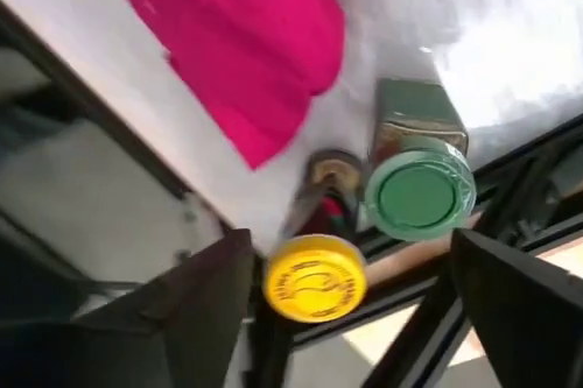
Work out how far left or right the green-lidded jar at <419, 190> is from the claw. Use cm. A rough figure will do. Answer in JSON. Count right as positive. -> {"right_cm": 3}
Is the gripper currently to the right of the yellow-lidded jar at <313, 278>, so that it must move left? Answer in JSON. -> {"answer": true}
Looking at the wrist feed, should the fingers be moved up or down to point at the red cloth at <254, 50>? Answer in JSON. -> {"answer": "up"}
